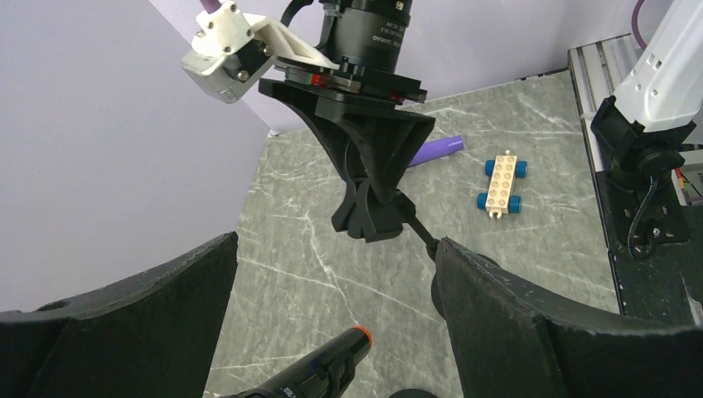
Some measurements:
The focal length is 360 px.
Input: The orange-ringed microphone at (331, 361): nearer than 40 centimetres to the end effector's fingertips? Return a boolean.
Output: True
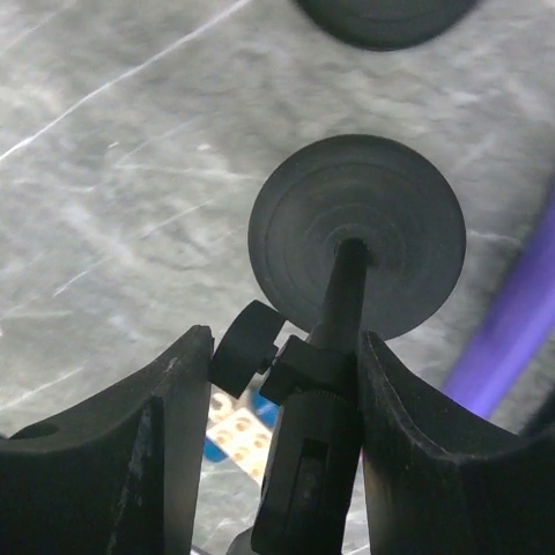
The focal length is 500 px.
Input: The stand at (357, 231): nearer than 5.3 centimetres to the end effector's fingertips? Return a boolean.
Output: False
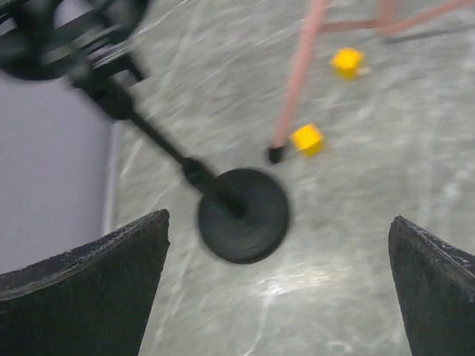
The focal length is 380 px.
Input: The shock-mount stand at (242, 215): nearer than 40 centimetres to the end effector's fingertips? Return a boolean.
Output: True
